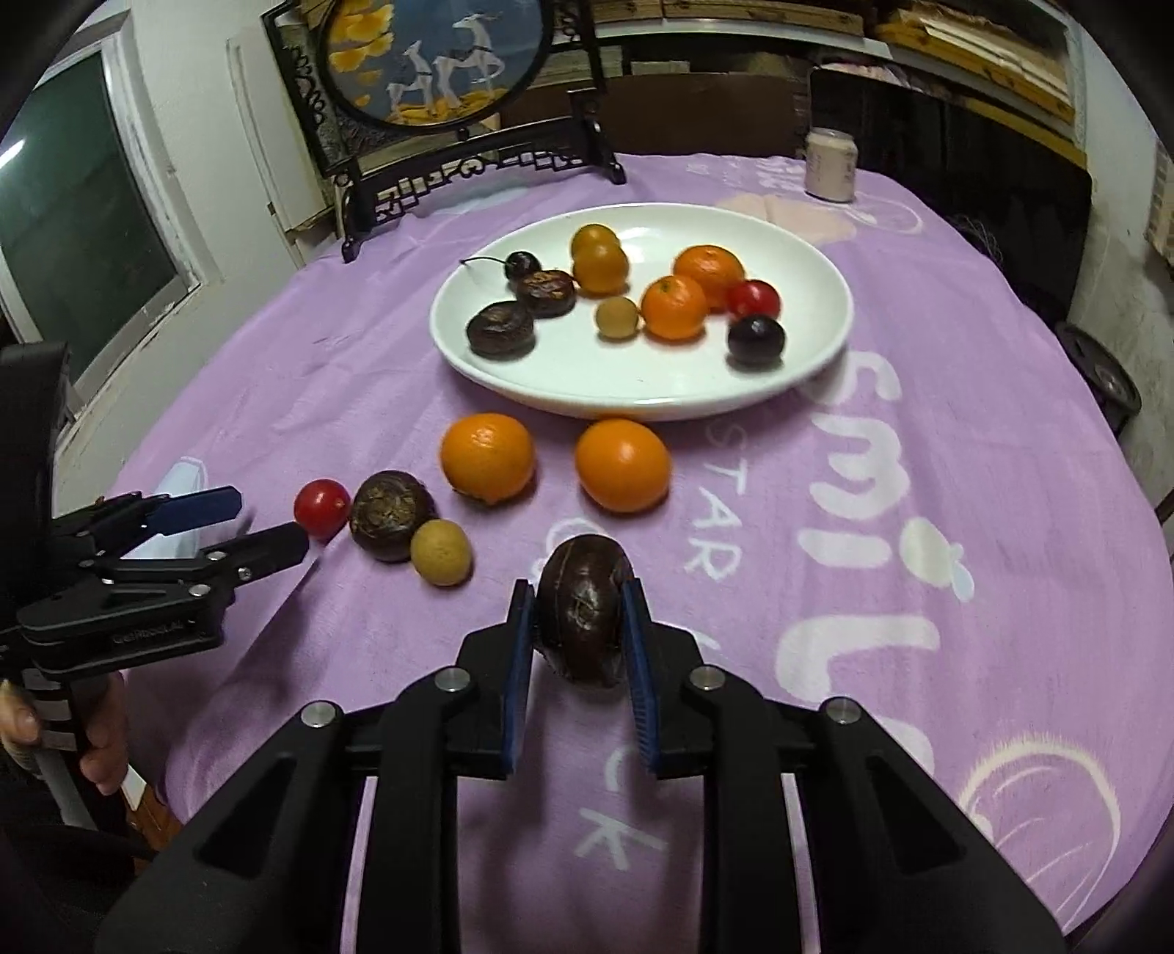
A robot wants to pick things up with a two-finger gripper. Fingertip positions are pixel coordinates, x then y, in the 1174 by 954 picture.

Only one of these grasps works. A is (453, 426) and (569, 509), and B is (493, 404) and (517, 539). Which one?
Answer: A

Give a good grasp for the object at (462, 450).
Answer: [[440, 476], [550, 471]]

